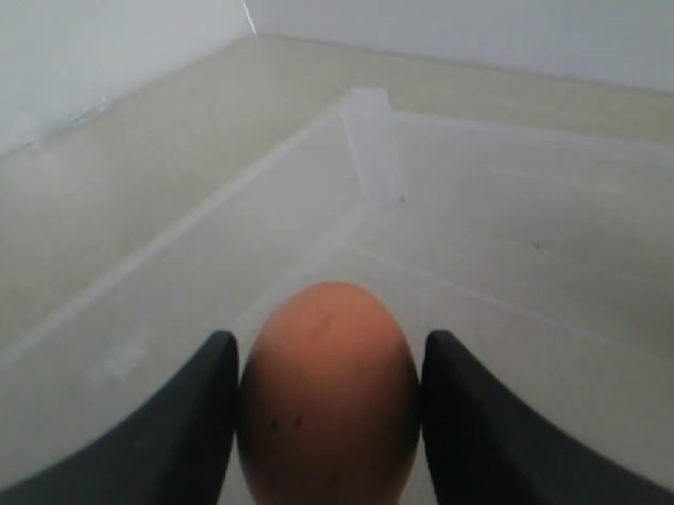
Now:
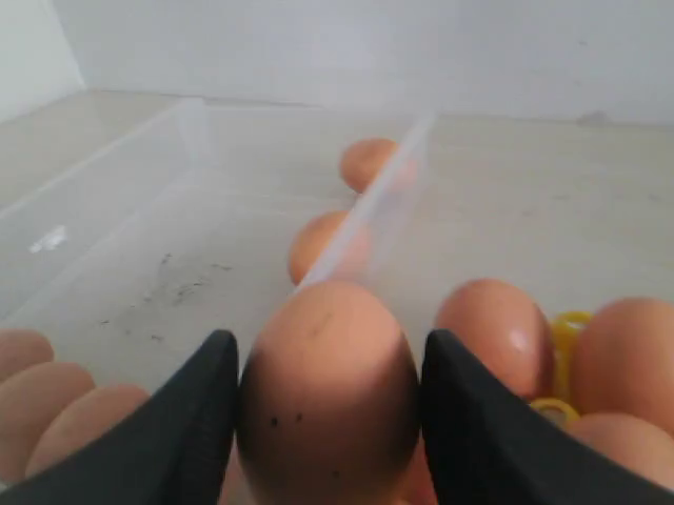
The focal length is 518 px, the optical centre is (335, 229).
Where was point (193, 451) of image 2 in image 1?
on the gripper
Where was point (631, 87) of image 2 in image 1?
out of view
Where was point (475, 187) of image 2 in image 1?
out of view
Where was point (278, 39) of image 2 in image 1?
out of view
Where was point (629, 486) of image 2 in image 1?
on the gripper
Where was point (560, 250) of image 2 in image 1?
out of view
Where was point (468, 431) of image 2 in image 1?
on the gripper
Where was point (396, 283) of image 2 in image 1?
out of view
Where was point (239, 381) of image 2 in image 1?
on the gripper
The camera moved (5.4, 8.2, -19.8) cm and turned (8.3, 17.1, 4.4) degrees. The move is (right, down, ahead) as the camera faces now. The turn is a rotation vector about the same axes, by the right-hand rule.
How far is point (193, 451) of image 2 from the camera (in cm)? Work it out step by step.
In image 1: it moves with the camera, so can't triangulate
Depth ≈ 8.5 cm
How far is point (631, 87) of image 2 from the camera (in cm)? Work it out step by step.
In image 1: out of view, so can't triangulate
Depth ≈ 40.8 cm
